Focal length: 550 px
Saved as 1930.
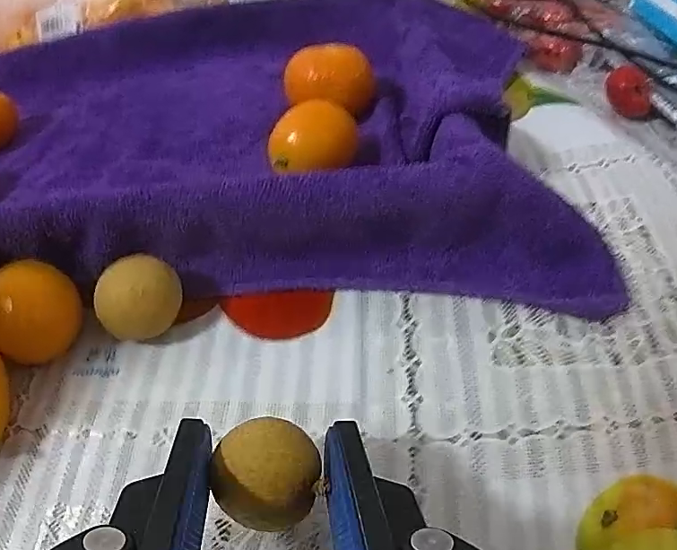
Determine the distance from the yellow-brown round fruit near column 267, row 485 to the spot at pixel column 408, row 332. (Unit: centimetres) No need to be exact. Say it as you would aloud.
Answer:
seven centimetres
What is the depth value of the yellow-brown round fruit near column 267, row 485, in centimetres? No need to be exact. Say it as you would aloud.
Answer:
ten centimetres
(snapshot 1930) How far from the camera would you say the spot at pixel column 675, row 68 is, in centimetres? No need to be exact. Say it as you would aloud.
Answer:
twenty-six centimetres
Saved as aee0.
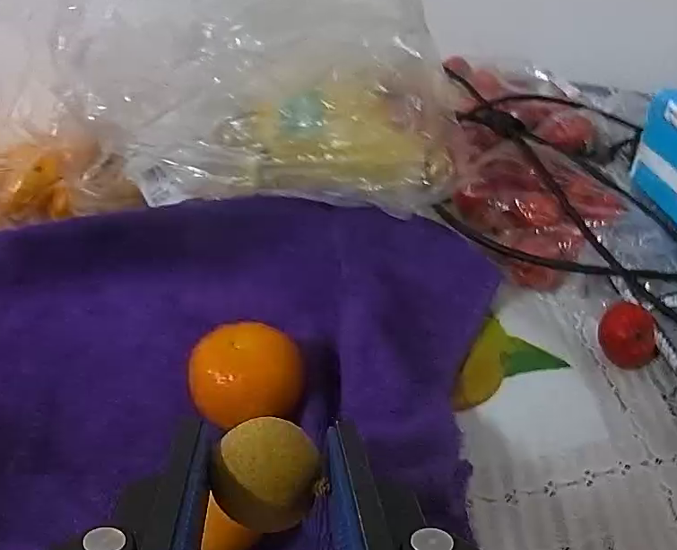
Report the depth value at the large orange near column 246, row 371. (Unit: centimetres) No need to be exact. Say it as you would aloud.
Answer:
eighteen centimetres
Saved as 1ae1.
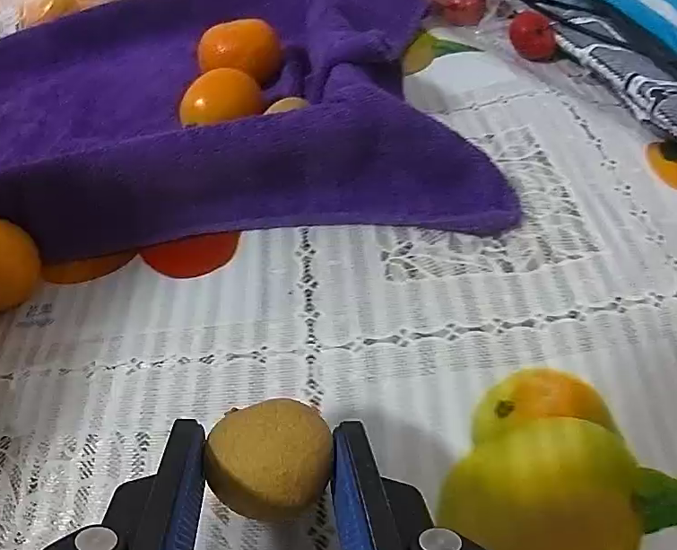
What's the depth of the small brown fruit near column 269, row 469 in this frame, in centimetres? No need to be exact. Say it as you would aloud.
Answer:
ten centimetres
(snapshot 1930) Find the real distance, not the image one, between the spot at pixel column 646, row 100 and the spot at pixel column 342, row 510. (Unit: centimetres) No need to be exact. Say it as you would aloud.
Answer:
twenty-six centimetres
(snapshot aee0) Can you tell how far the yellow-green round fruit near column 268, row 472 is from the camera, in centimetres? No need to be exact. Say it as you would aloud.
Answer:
eleven centimetres
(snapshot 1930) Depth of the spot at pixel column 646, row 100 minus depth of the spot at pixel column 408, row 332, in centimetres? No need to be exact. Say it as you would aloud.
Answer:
eight centimetres
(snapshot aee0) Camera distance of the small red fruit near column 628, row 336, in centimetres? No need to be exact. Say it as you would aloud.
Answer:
twenty centimetres
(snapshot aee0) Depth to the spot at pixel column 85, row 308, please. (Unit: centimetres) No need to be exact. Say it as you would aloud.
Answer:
twenty-six centimetres
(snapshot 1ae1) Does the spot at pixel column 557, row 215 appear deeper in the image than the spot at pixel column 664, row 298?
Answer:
yes
